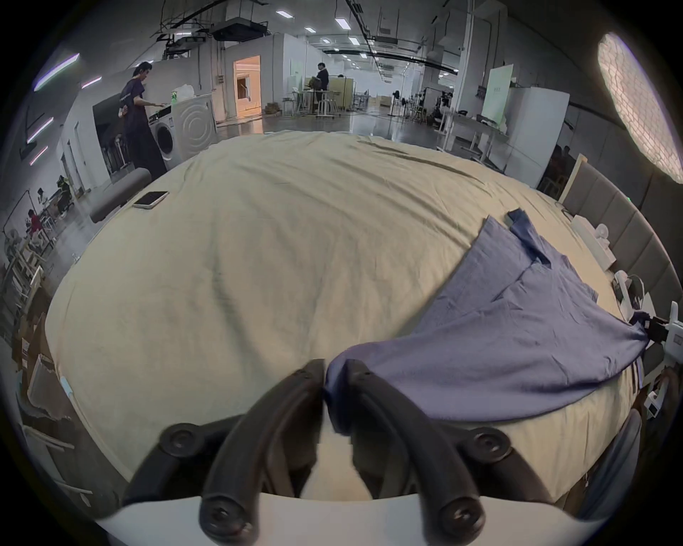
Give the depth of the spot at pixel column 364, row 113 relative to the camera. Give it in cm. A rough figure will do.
468 cm.

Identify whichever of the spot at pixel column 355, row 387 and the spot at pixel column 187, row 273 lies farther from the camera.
The spot at pixel column 187, row 273.

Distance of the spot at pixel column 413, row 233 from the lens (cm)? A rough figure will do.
29 cm.

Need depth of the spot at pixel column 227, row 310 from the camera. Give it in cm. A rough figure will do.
19 cm.

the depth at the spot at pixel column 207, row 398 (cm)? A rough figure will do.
13 cm.

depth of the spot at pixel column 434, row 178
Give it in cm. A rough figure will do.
46 cm.

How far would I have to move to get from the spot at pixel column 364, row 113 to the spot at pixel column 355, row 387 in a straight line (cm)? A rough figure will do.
664 cm.

